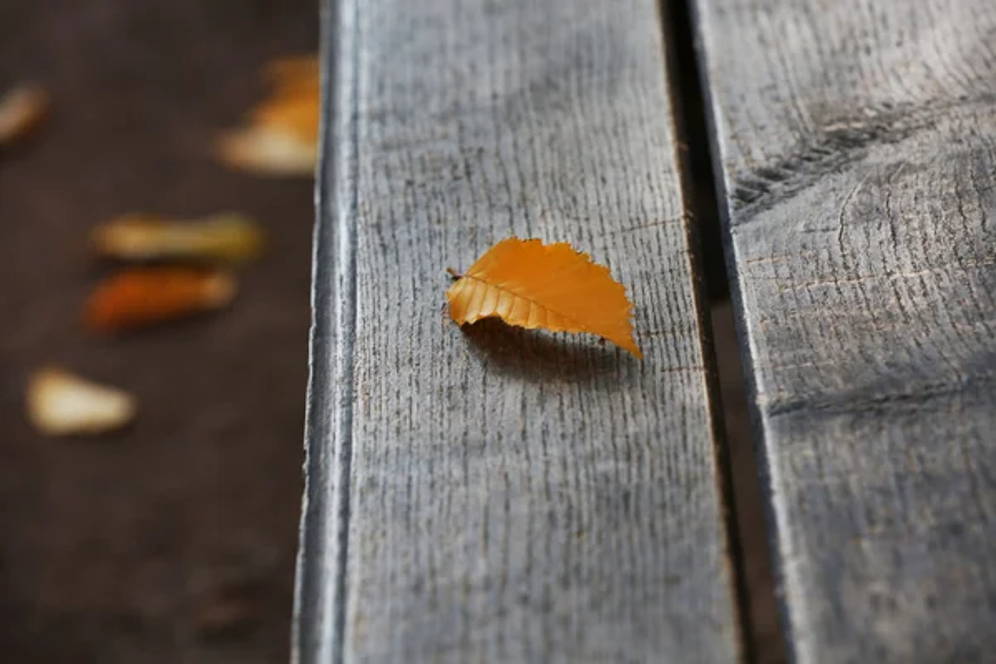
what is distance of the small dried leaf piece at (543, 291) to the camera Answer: About 423mm
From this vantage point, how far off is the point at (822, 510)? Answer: About 380mm
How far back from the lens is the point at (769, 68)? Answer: About 481mm
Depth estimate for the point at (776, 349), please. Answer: About 410mm
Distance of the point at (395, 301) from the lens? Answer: About 434mm
